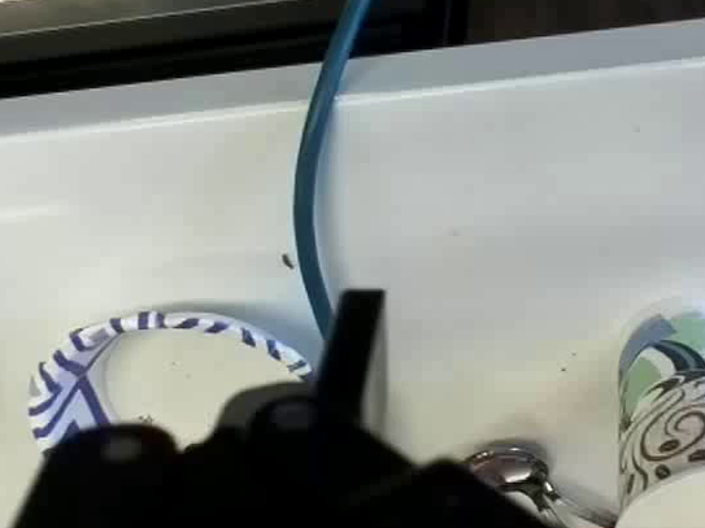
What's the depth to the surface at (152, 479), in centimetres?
About 10.6 cm from the camera.
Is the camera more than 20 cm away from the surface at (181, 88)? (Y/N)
Y
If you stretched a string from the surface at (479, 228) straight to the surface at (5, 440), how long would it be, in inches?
I get 11.1 in.
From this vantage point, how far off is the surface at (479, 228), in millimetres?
The camera is 410 mm from the surface at (479, 228).
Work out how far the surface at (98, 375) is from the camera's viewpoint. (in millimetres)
Roughly 471 mm.
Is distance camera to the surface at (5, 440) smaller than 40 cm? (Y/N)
N
